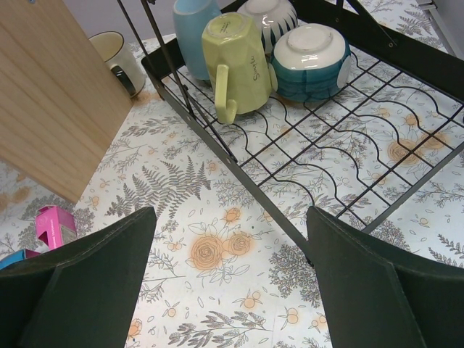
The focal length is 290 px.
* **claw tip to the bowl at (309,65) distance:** 0.28 m
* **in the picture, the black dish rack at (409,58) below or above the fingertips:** above
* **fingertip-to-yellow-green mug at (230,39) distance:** 0.25 m
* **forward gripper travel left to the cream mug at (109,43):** 0.39 m
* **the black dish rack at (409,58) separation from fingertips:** 0.37 m
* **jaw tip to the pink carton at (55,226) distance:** 0.31 m
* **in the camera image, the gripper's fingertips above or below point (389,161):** below
